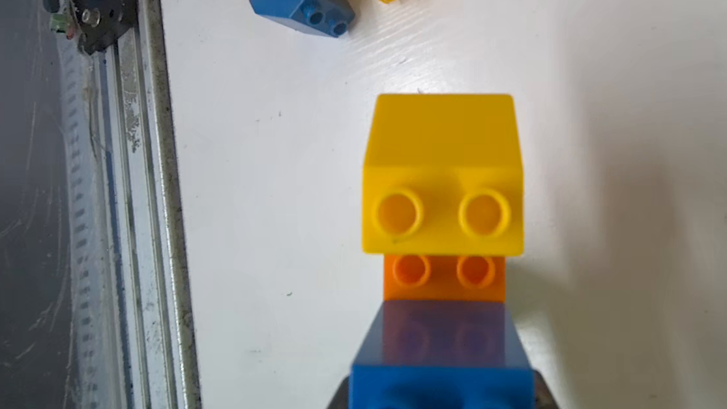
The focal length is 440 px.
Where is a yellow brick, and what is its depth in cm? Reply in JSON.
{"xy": [441, 182], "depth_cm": 8.6}
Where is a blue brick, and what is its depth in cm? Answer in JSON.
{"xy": [441, 383], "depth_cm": 7.2}
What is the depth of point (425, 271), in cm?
9.7
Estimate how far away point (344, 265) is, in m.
0.21
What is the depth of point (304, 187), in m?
0.22
